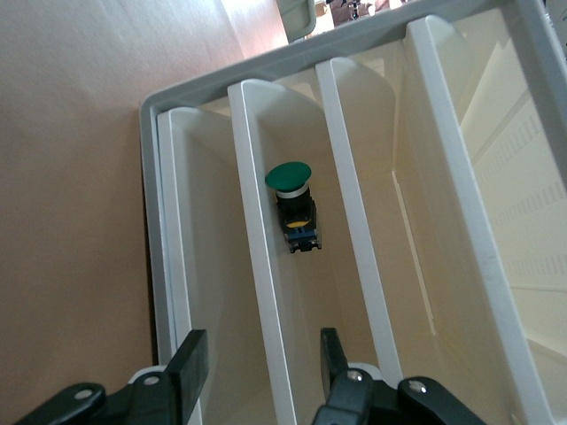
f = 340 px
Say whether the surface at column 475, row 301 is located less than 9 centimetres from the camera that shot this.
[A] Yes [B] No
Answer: B
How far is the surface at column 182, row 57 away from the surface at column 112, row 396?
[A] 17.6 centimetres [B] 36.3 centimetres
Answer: B
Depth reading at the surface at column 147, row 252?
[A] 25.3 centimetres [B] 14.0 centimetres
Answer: A
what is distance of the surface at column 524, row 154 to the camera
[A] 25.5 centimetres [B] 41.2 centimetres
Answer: A
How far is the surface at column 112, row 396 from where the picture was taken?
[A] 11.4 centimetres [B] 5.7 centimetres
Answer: A
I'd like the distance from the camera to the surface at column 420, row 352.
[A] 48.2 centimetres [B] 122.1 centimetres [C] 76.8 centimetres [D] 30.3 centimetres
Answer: A
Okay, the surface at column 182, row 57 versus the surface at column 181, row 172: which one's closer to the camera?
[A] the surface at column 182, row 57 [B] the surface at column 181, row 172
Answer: B
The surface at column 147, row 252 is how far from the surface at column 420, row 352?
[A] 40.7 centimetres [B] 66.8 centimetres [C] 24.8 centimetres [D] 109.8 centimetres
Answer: A
